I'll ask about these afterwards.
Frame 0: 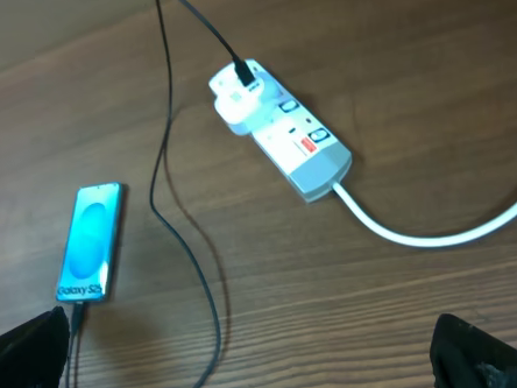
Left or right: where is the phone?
left
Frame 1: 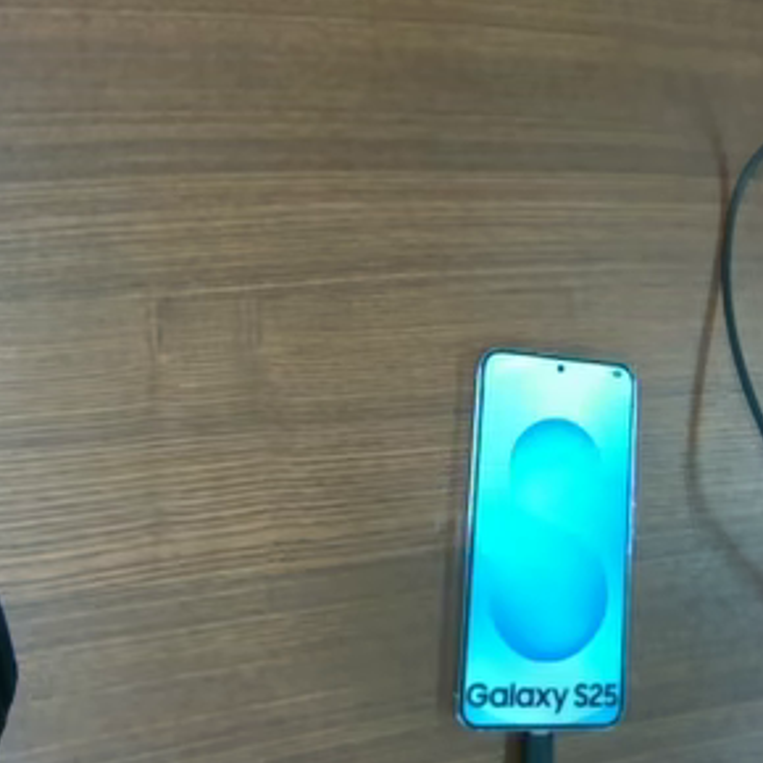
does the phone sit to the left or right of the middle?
right
